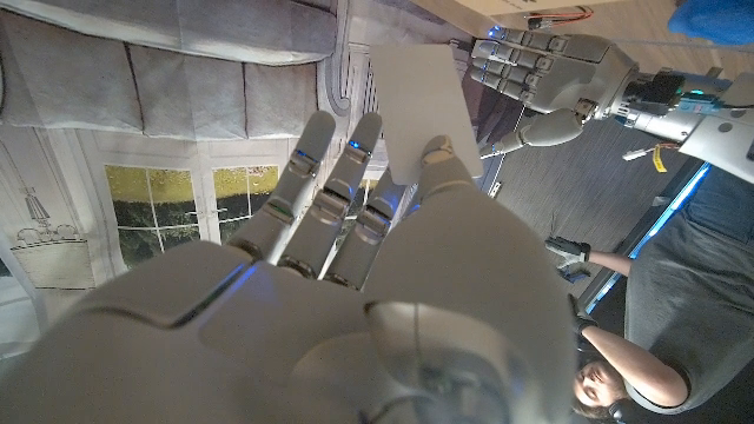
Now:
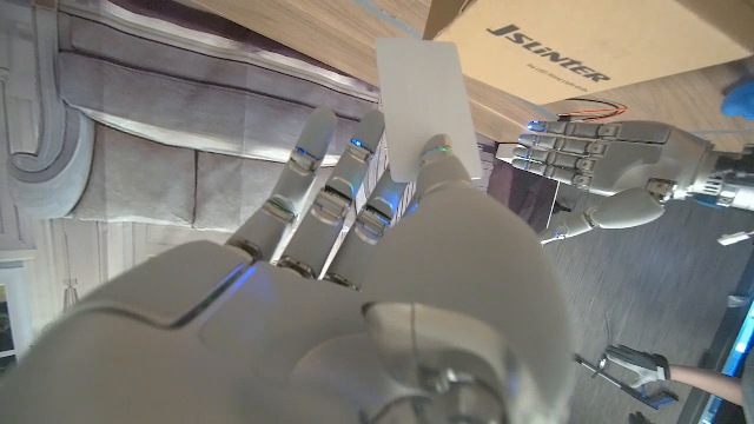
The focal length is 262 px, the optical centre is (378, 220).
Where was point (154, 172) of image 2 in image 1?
[82, 70]
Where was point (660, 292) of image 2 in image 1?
[602, 193]
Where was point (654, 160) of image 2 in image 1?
[587, 80]
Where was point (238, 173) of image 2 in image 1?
[182, 73]
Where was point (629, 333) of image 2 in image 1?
[568, 227]
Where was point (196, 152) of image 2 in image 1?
[125, 45]
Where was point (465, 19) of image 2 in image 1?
out of view
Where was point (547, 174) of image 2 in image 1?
[500, 88]
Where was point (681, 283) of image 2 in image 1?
[622, 185]
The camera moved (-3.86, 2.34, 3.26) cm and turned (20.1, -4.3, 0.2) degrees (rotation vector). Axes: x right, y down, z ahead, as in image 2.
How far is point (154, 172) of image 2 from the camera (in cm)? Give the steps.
Same point in image 1: (82, 70)
Lens distortion: small, but non-square pixels can throw off triangulation
Estimated depth ≈ 50.2 cm
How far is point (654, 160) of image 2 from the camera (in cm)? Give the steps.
Same point in image 1: (587, 80)
Lens distortion: small, but non-square pixels can throw off triangulation
Estimated depth ≈ 30.4 cm
